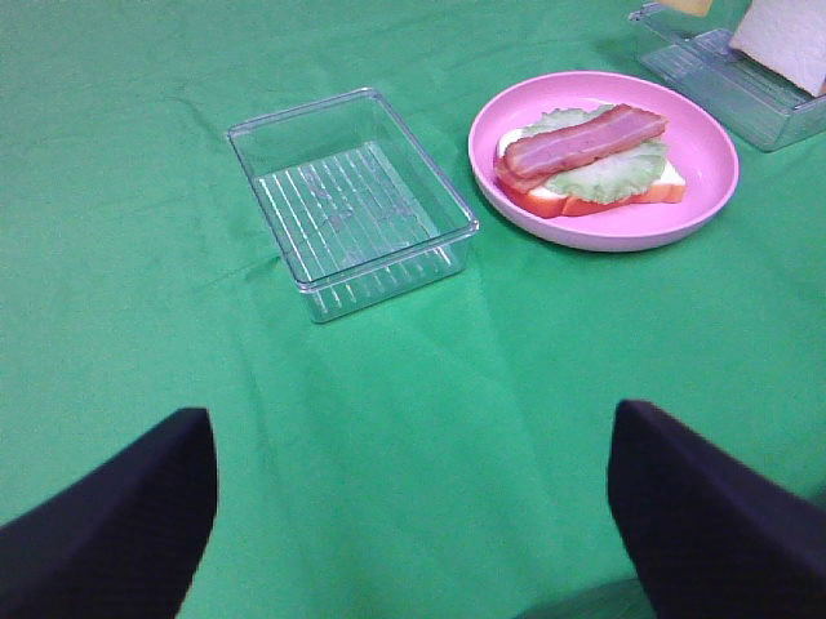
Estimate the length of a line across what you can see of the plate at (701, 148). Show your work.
Real size ≈ 20.9 cm
Edges: (470, 161), (737, 161)
Size in pixels = 737 − 470 = 267 px
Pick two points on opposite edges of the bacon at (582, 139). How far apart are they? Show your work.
Real size ≈ 14.0 cm
Edges: (499, 175), (650, 111)
Size in pixels = √((650 − 499)² + (175 − 111)²) = 164 px
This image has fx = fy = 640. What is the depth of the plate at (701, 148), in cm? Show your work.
Distance = focal length × real size ÷ size in pixels = 640 × 20.9 ÷ 267 = 50.1 cm
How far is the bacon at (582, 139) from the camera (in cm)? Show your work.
Distance = focal length × real size ÷ size in pixels = 640 × 14.0 ÷ 164 = 54.6 cm
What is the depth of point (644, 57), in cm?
64.5
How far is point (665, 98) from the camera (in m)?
0.560
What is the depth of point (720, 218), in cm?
50.2
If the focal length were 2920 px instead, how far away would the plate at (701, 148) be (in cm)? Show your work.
Distance = focal length × real size ÷ size in pixels = 2920 × 20.9 ÷ 267 = 228.6 cm
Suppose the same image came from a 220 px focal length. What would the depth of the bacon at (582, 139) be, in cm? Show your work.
Distance = focal length × real size ÷ size in pixels = 220 × 14.0 ÷ 164 = 18.8 cm
